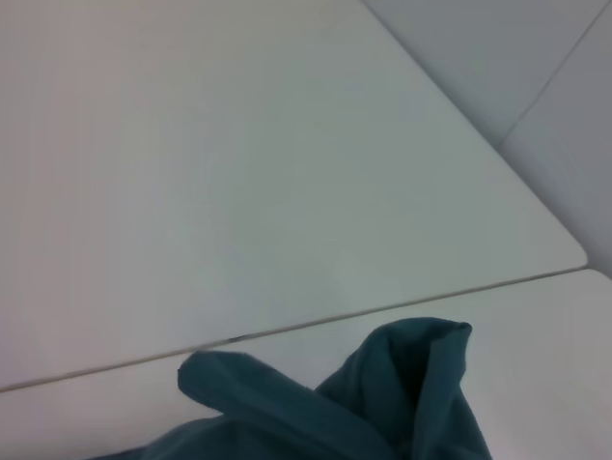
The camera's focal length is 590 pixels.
(1) Of the spot at pixel (315, 71) and the spot at pixel (135, 113), which has the smaller depth?
Solution: the spot at pixel (135, 113)
(2) Would you say the spot at pixel (310, 157) sits under 12 inches away from the camera?
Solution: nope
(3) I'd like to know how much farther the spot at pixel (442, 112) is than the spot at pixel (336, 156) from where the camera is.
Solution: 7 inches
(4) Find the depth of the spot at pixel (275, 163).
Solution: 22 inches
(5) I'd like the distance from the camera to the spot at pixel (483, 266).
Solution: 23 inches
(6) Checking: how far is the spot at pixel (135, 113) from the spot at pixel (483, 266)?
Solution: 14 inches
